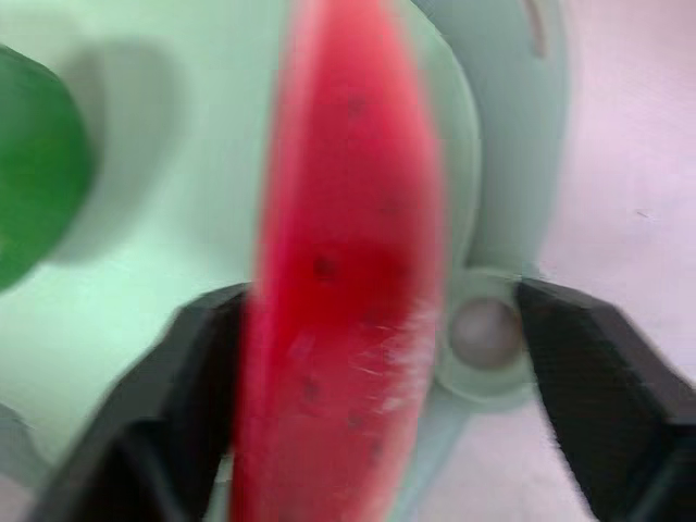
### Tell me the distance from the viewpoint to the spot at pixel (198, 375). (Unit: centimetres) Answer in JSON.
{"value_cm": 6.5}

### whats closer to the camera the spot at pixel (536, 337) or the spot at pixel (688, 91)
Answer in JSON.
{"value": "spot at pixel (536, 337)"}

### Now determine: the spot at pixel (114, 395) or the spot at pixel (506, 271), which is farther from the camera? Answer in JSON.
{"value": "spot at pixel (506, 271)"}

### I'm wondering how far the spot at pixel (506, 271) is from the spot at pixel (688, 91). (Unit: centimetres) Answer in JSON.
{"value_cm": 7.3}

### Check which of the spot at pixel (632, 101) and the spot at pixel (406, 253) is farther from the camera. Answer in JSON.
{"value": "spot at pixel (632, 101)"}

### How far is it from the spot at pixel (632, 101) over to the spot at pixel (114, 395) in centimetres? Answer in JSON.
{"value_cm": 14.5}

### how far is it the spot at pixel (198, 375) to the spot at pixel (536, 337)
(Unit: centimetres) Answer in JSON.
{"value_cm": 6.7}

